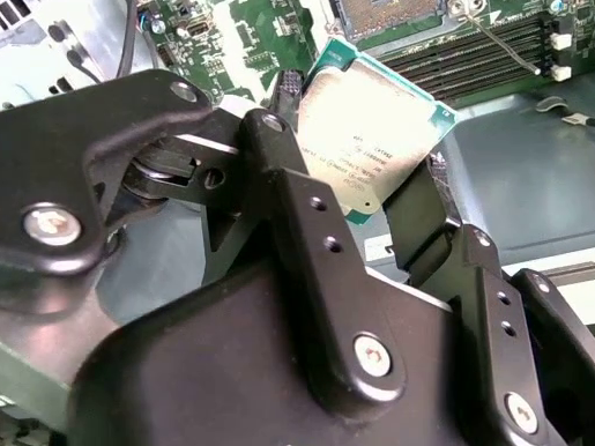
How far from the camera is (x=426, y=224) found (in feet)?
0.46

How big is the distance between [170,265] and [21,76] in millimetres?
131

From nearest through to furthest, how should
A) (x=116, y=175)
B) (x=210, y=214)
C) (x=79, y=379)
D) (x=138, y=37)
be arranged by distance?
(x=79, y=379)
(x=116, y=175)
(x=210, y=214)
(x=138, y=37)

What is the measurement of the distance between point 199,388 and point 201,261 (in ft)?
0.76

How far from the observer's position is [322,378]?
0.210 ft

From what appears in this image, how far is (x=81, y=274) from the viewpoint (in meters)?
0.06

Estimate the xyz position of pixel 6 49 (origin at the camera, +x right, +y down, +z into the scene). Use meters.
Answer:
(-0.130, -0.078, 0.212)

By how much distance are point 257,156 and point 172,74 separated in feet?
0.10

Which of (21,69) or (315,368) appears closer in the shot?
(315,368)

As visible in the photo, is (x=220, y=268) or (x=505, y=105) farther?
(x=505, y=105)

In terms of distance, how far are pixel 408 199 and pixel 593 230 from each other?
0.368ft

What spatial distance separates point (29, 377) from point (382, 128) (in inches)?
4.52

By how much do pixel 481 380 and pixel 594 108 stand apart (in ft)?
0.81

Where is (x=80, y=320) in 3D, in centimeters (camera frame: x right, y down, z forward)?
(-3.1, 1.4, 6.7)

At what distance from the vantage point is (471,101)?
295 mm

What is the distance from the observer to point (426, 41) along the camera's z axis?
271mm

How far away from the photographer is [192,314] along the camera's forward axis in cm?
6.6

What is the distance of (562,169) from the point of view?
23.8cm

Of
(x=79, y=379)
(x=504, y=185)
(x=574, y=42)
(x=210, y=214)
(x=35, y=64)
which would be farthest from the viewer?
(x=574, y=42)

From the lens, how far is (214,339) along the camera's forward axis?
65 mm

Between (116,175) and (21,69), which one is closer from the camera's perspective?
(116,175)

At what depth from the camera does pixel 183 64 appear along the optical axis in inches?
11.61

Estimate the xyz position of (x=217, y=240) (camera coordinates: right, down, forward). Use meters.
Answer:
(-0.019, 0.004, 0.113)
